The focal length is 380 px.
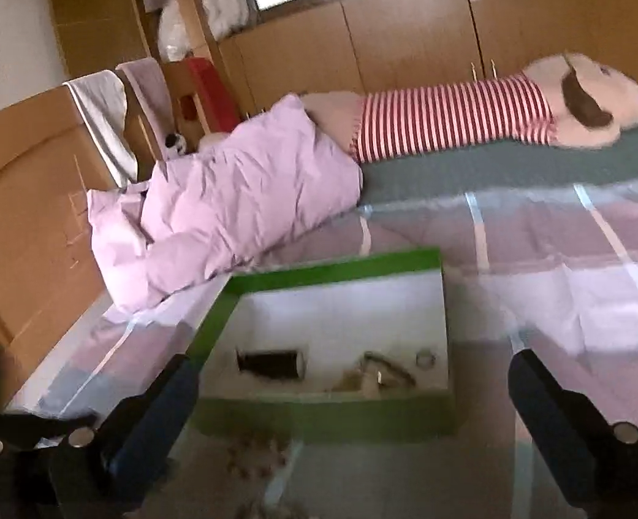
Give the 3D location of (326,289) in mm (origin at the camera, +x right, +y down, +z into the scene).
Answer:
(9, 38, 473)

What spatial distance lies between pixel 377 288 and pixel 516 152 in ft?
1.846

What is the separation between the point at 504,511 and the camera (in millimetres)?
210

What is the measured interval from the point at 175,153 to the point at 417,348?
2.588 feet

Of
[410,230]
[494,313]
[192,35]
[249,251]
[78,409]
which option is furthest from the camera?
[192,35]

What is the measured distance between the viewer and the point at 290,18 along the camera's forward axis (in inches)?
40.28

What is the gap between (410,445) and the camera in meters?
0.293

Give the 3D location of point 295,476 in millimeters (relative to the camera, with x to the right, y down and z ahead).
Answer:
(-25, 195, 299)

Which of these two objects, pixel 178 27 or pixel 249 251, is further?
pixel 178 27

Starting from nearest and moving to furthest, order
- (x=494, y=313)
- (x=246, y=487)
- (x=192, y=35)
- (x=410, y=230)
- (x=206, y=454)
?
(x=246, y=487), (x=206, y=454), (x=494, y=313), (x=410, y=230), (x=192, y=35)

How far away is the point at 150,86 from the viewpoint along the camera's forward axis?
831 mm

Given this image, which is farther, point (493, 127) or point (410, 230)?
point (493, 127)

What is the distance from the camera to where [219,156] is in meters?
0.739

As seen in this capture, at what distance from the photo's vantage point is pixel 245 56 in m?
1.125

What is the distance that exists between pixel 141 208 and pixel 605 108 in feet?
3.483

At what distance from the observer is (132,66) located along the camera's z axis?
77.4 cm

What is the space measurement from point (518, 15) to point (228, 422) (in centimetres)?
122.0

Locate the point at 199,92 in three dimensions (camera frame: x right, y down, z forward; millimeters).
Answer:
(-385, -514, 1061)

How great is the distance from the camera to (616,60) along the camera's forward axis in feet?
2.596

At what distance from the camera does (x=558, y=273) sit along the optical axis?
0.398 m

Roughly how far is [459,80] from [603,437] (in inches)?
46.18

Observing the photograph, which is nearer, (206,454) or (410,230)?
(206,454)

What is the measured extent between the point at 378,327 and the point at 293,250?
272mm
